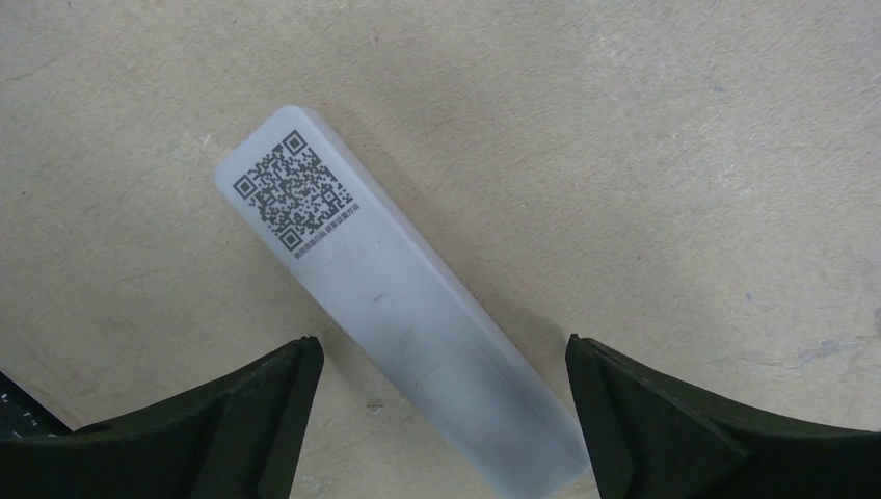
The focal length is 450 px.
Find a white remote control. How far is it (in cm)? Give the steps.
Location: (295, 182)
Edges: (365, 349), (451, 273)
Size in the image = sqrt((451 - 365)^2 + (349 - 273)^2) = 115 px
Physical size ≈ 3.6 cm
Distance from the camera = focal length * physical size / size in the image = 450 * 3.6 / 115 = 14.1 cm
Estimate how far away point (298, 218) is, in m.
0.131
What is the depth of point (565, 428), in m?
0.148
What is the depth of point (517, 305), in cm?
15.8
